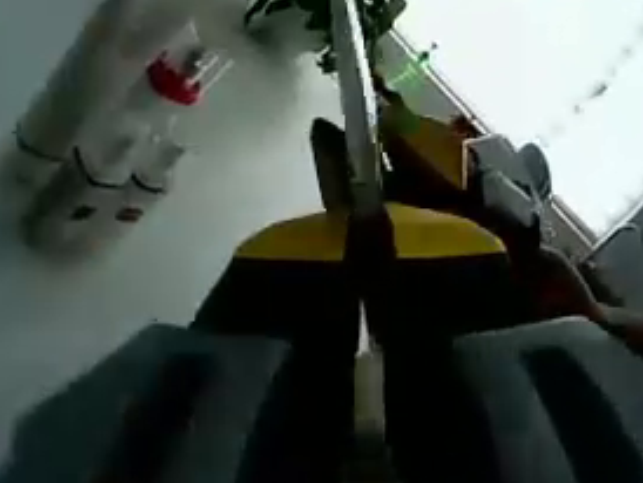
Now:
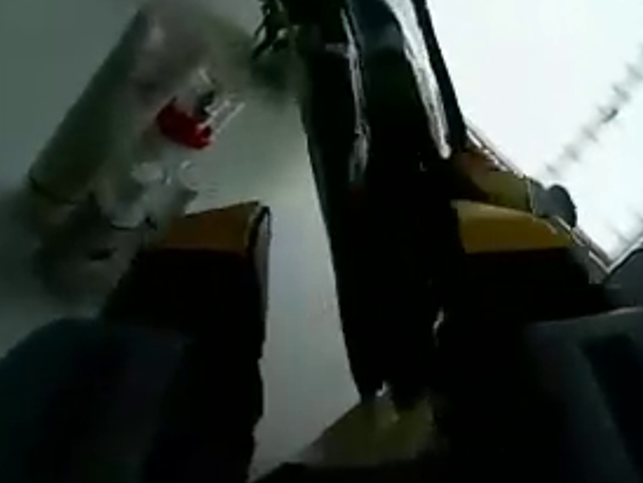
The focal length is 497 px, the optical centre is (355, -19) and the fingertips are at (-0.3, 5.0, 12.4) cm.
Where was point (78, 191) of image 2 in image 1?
[64, 148]
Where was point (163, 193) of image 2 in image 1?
[150, 150]
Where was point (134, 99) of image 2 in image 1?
[121, 56]
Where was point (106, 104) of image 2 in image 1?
[92, 61]
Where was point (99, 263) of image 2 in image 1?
[82, 222]
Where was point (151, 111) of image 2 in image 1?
[138, 67]
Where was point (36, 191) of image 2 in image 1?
[22, 149]
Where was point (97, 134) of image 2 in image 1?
[83, 91]
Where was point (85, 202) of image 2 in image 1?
[70, 159]
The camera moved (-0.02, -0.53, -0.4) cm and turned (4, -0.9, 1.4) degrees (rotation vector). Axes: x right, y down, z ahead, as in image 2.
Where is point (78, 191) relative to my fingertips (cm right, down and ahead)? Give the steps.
Match in image 1: (64, 148)
Lens distortion: too large to triangulate
Depth ~ 26.3 cm
Right of the camera ~ -17.9 cm
Down from the camera ~ 13.5 cm
From the fingertips = (right, down, depth) - fingertips = (-17.9, 13.5, 26.3) - (-0.3, 5.0, 12.4) = (-17.6, 8.5, 13.9) cm
If I closed now, would that point be between the fingertips? no
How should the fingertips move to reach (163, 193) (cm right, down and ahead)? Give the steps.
Match in image 1: (150, 150)
Lens distortion: too large to triangulate
Depth ~ 25.1 cm
Right of the camera ~ -11.1 cm
Down from the camera ~ 12.1 cm
From the fingertips = (right, down, depth) - fingertips = (-11.1, 12.1, 25.1) - (-0.3, 5.0, 12.4) = (-10.8, 7.1, 12.7) cm
If I closed now, would that point be between the fingertips? no
